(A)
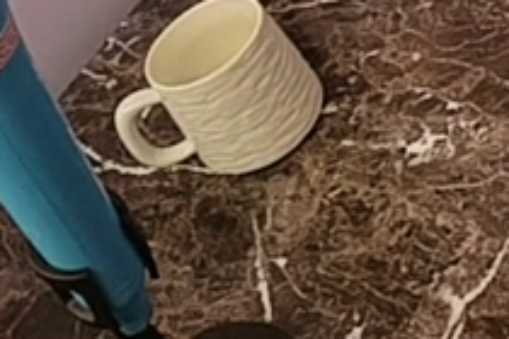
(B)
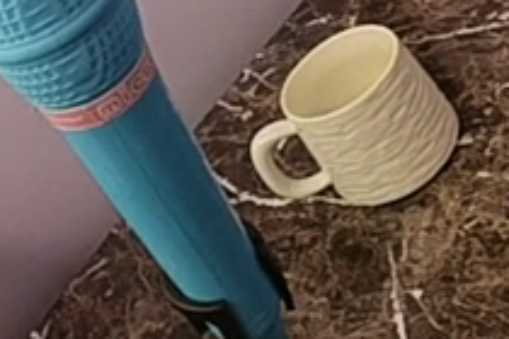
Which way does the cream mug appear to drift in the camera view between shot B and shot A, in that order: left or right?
Left

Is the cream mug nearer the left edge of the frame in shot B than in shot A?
No

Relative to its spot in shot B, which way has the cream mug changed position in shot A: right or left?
Left

